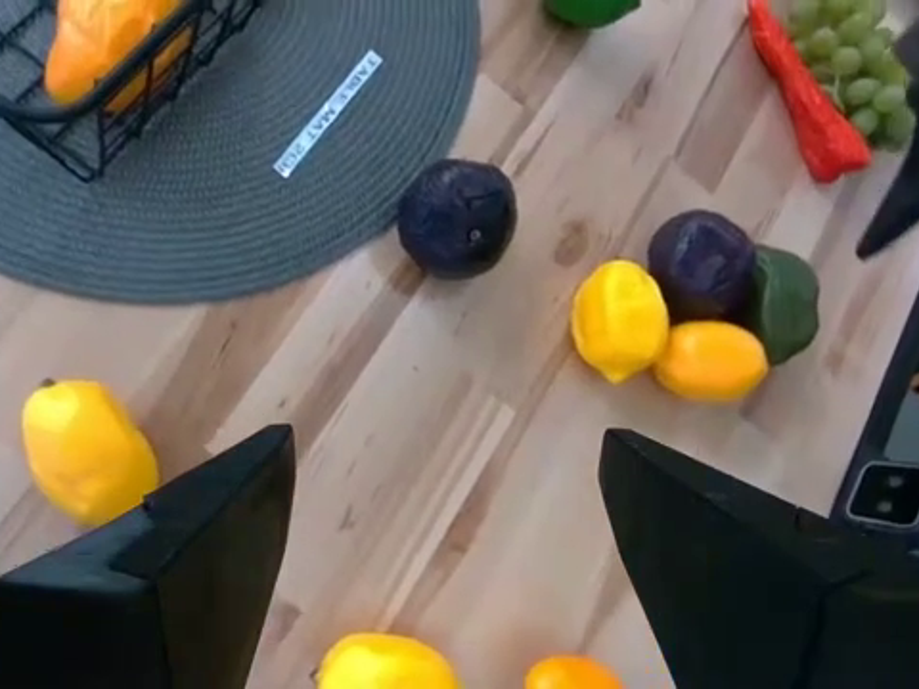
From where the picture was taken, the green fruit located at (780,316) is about 36.6 centimeters away.
